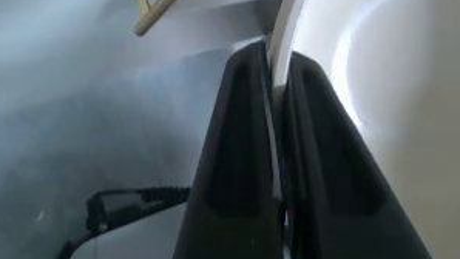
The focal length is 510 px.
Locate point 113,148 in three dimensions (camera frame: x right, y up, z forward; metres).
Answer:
(-0.209, -0.034, 0.911)

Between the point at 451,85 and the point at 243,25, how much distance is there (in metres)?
0.761

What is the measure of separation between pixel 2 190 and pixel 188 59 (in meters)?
0.403

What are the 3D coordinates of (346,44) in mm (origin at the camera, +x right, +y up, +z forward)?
(39, 29, 167)

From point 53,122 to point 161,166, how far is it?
0.214 m

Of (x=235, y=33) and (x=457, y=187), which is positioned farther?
(x=235, y=33)

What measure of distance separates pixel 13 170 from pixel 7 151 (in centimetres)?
3.2

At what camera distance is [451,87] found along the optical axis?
17.9 cm

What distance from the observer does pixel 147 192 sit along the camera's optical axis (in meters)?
0.724

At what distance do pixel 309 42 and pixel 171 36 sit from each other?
725 mm

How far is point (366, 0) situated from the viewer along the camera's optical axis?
0.534ft

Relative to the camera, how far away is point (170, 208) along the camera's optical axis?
0.721 metres

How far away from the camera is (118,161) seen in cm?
91.7

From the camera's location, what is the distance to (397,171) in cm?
17.9

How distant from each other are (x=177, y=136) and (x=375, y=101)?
0.812 m

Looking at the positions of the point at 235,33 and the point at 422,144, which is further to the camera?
the point at 235,33

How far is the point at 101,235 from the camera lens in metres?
0.690

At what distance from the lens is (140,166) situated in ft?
3.082

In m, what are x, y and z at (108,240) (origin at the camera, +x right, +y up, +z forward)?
(-0.160, -0.145, 0.678)

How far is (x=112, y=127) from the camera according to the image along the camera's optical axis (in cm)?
90.8
